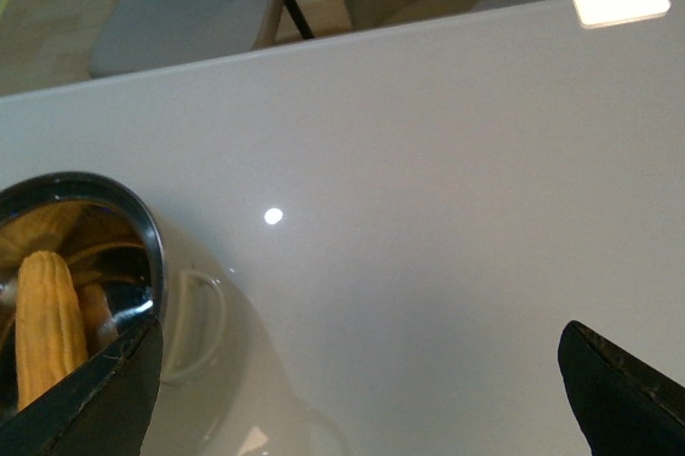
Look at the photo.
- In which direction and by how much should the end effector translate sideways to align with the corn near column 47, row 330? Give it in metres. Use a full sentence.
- The side-to-side move that centers the gripper on the corn near column 47, row 330 is 0.216 meters left.
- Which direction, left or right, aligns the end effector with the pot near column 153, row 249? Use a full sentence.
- The pot near column 153, row 249 is positioned to the gripper's left.
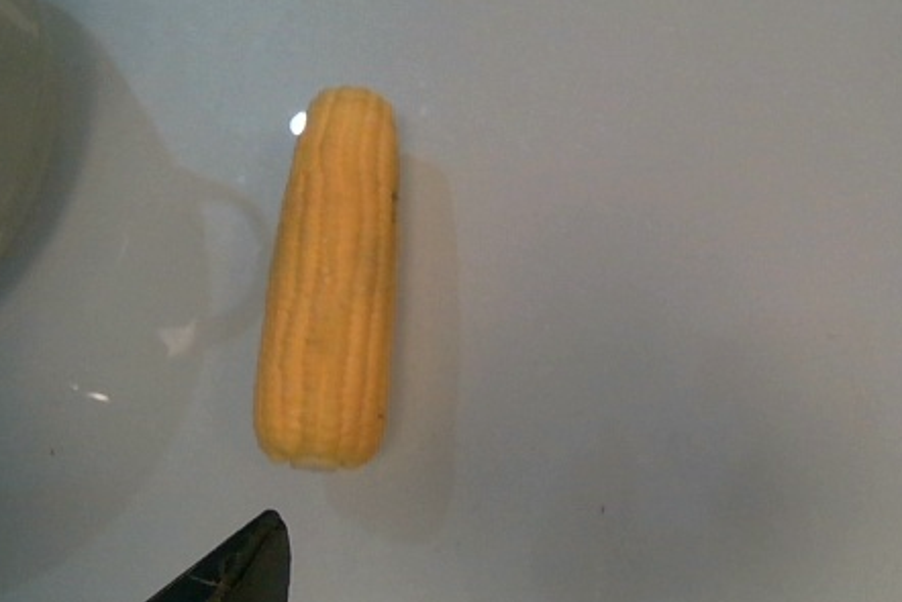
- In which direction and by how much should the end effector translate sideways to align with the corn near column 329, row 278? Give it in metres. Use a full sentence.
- The side-to-side move that centers the gripper on the corn near column 329, row 278 is 0.094 meters left.
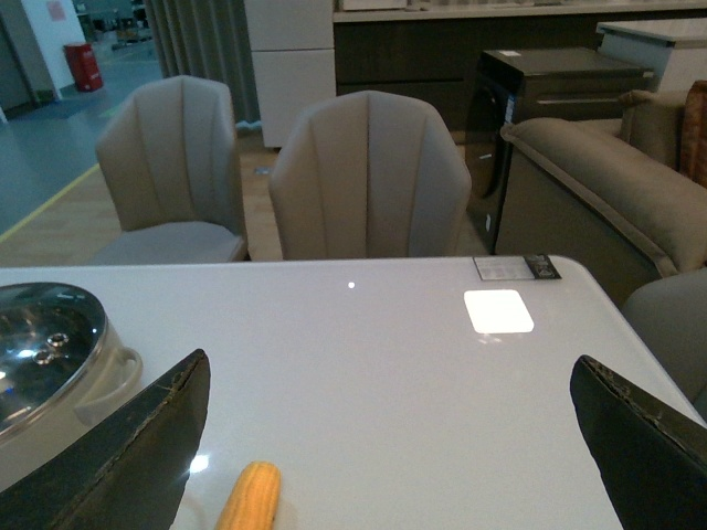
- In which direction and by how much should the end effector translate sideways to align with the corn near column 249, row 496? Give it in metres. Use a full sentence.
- The side-to-side move that centers the gripper on the corn near column 249, row 496 is 0.100 meters left.
